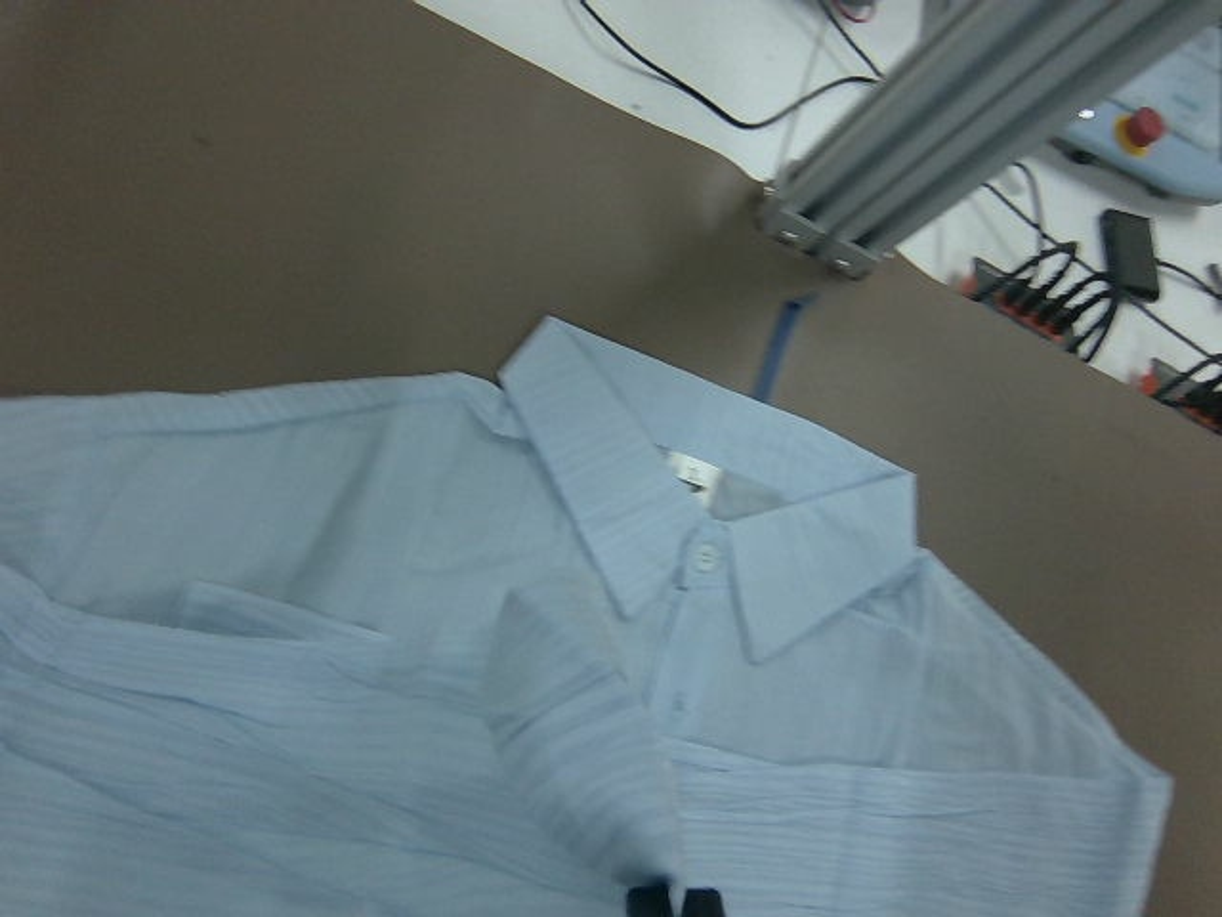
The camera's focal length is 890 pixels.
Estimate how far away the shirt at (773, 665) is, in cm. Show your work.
Physical size ≈ 49.2 cm
Endpoints: (172, 395), (1158, 839)
Apparent size = √((1158 − 172)² + (839 − 395)²) = 1081 px
Depth = focal length × physical size / apparent size = 890 × 49.2 / 1081 = 40.5 cm
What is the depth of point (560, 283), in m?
0.412
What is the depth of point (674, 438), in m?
0.411
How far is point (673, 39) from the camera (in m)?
0.613
